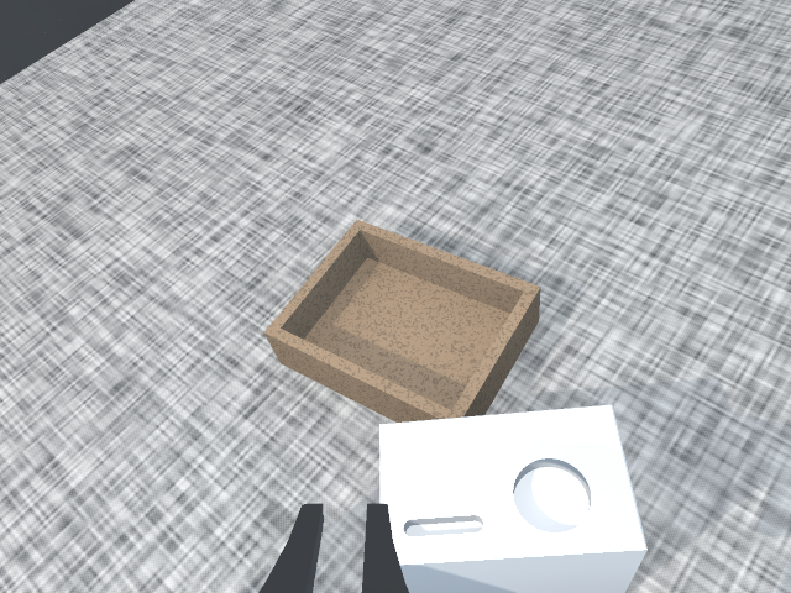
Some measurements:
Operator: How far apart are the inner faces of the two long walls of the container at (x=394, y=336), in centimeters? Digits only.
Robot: 5.4
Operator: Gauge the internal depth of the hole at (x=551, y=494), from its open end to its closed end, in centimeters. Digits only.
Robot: 0.6
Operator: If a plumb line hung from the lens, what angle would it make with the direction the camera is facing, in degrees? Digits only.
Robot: 38
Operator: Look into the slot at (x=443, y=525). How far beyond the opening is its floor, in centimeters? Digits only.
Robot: 0.4
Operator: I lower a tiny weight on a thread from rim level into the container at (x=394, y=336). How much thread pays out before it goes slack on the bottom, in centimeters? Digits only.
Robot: 1.8
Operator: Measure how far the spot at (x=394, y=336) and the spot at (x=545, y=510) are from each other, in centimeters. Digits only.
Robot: 10.3
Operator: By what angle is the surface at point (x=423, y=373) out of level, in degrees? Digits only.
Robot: 0
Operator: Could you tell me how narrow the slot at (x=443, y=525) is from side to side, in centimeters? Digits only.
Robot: 0.4
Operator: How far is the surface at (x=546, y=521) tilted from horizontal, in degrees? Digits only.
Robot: 0
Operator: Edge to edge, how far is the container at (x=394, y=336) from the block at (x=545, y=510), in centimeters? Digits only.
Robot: 1.1
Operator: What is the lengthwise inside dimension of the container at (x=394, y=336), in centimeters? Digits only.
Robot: 7.2
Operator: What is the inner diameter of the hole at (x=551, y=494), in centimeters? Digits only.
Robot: 1.9
